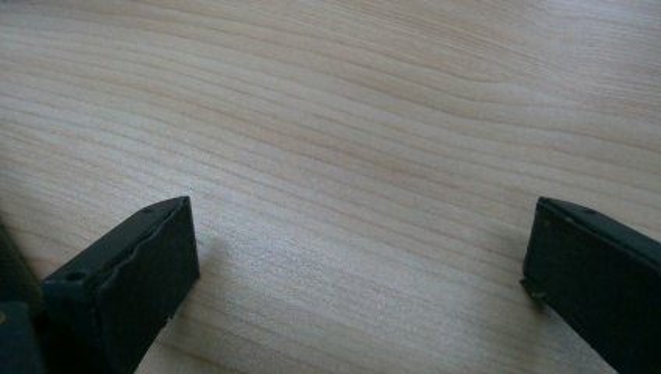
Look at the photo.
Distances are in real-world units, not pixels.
From point (580, 150) to point (356, 53) it is 8.6 cm.
The estimated depth of point (259, 64) from the camera is 13.1 cm.
Going straight from point (471, 47) to point (292, 349) covers 12.7 cm.
